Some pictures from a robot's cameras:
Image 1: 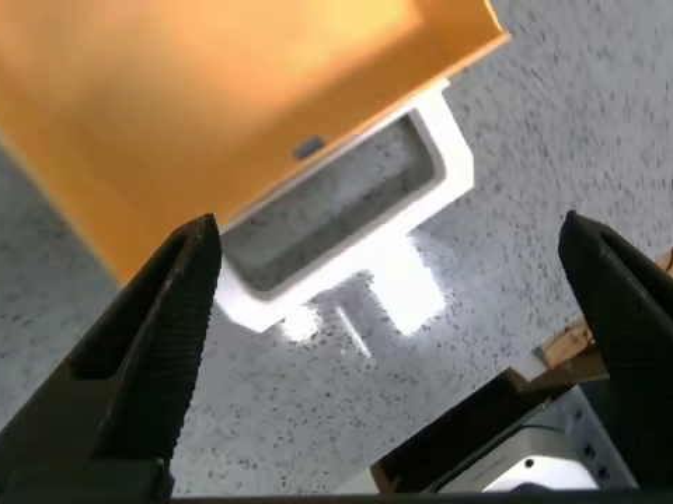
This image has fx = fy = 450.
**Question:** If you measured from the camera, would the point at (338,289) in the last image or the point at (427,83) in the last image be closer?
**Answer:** The point at (427,83) in the last image is in front.

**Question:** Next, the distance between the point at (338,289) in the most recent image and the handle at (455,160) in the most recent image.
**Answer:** Around 0.096m, point to point.

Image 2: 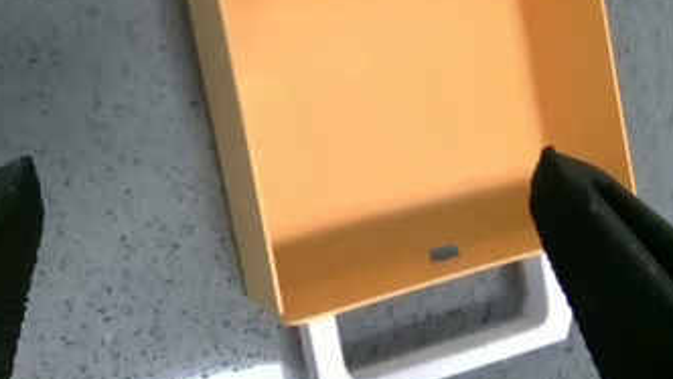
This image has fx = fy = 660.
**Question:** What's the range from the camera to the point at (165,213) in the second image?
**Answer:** The depth is 0.318m.

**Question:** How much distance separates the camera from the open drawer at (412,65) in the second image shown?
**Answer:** The open drawer at (412,65) in the second image shown sits about 0.369m away.

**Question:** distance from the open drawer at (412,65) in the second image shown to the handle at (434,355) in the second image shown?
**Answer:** approx 0.154m

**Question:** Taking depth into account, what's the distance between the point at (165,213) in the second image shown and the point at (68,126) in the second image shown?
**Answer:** It comes to 0.063m.

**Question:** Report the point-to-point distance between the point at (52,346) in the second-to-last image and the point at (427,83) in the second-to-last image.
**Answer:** 0.227m or so.

